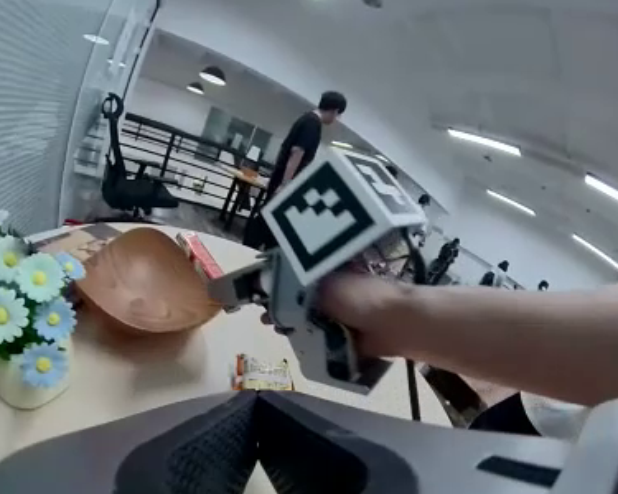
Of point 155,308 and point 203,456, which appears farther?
point 155,308

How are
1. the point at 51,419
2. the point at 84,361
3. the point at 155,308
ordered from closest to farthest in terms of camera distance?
the point at 51,419
the point at 84,361
the point at 155,308

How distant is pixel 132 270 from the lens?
1.186ft

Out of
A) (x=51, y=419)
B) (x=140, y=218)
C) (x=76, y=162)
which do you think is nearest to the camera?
(x=51, y=419)

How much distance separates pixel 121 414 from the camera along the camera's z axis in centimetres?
18.4

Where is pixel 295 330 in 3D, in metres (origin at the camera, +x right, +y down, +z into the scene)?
(-0.008, 0.061, 0.177)

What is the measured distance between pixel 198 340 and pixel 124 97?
320.4 centimetres

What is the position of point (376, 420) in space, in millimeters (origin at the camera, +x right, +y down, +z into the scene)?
(25, 58, 74)

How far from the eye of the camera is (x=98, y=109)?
1223 mm

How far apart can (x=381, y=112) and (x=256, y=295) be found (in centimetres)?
464.6

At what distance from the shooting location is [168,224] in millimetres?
2237

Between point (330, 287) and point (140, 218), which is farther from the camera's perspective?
point (140, 218)

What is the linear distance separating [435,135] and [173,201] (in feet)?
16.290

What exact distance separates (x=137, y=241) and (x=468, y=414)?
269.9 cm

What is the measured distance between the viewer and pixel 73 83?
0.683 metres

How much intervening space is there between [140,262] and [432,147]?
563.5 cm

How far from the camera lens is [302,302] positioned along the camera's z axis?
6.32 inches

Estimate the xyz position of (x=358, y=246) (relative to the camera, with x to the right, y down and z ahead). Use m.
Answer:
(0.027, -0.001, 0.140)

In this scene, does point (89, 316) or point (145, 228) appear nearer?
point (89, 316)

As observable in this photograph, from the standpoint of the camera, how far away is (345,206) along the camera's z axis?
0.146 metres

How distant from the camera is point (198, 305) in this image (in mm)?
379

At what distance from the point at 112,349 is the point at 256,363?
0.201 meters

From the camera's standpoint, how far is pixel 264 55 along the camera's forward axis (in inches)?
114.20
